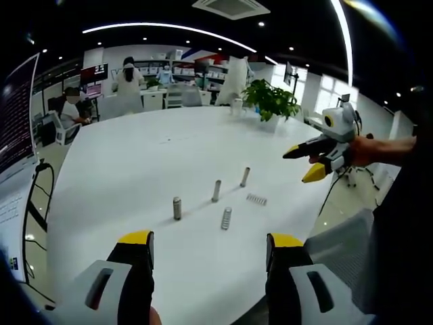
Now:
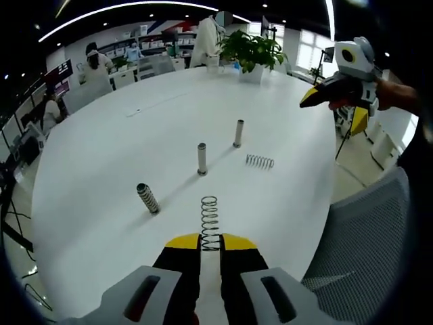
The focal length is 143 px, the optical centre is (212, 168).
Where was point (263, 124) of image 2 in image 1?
[267, 171]
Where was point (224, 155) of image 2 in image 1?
[232, 191]
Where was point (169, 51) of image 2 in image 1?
[198, 82]
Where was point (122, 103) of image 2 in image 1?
[155, 128]
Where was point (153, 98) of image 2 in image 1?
[182, 131]
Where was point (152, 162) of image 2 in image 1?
[179, 185]
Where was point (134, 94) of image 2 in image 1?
[166, 122]
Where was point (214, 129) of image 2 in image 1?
[228, 170]
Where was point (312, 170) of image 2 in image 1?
[297, 211]
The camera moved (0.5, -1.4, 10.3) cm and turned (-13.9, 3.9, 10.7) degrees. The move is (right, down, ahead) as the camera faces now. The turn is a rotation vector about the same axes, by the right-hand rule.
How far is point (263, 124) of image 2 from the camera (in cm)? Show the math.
Same point in image 1: (267, 171)
Lens distortion: too large to triangulate
Depth by eye ≈ 36.3 cm
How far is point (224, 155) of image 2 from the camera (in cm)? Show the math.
Same point in image 1: (232, 191)
Lens distortion: small
With the camera's turn undone = (232, 191) rotated by (13.9, -3.9, -10.7) degrees = (223, 153)
Parallax in y = 153 - 155 = -2 px, too small to triangulate
Depth by eye ≈ 27.2 cm
